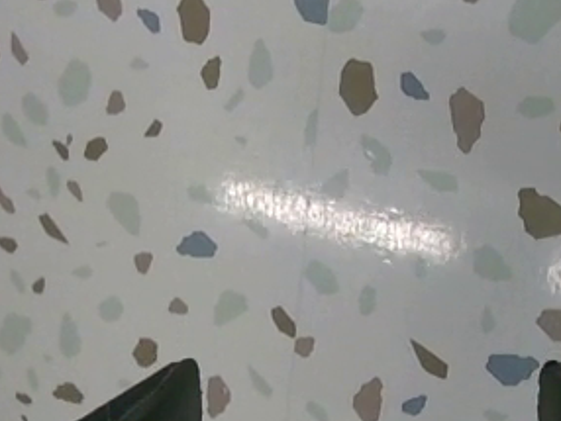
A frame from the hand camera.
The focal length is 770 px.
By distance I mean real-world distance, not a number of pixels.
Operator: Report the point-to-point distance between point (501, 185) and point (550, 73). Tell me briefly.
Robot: 39 mm
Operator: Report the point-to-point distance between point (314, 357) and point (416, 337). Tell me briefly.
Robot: 45 mm
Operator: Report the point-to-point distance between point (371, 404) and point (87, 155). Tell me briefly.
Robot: 159 mm
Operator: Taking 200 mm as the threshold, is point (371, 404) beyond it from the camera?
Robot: yes
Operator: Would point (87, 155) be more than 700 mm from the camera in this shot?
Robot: no
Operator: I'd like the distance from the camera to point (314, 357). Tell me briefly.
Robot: It's roughly 303 mm from the lens.
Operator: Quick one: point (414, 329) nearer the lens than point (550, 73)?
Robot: no
